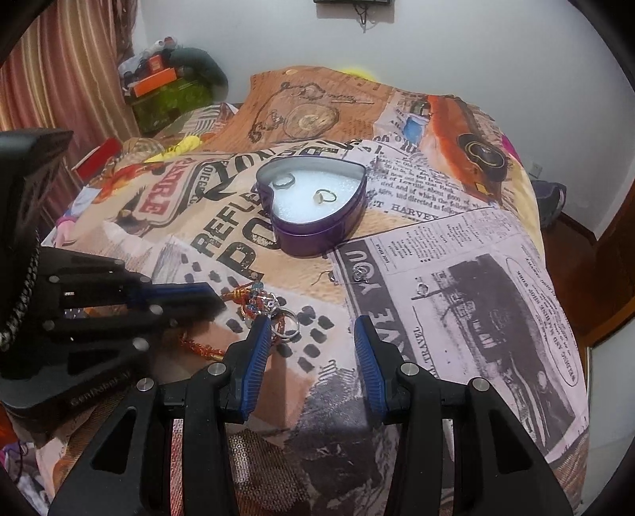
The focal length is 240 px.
For the point at (302, 213) and the point at (162, 374), how much farther from the camera is the first? Tell me briefly.
82 millimeters more distance.
For the point at (182, 163) and the point at (158, 326), how much farther from the camera is the first? Tell me briefly.
201 millimeters more distance.
For the point at (207, 314) and the point at (254, 447), how much farther from the camera is the first? Tell me briefly.
51 millimeters more distance.
How far does the point at (383, 451) lie from the point of view of this shot? Tell me briefly.
92 millimeters, roughly.
I'd like to know the distance between the point at (302, 213) and the point at (158, 326). Tell me briefly.
roughly 132 millimeters
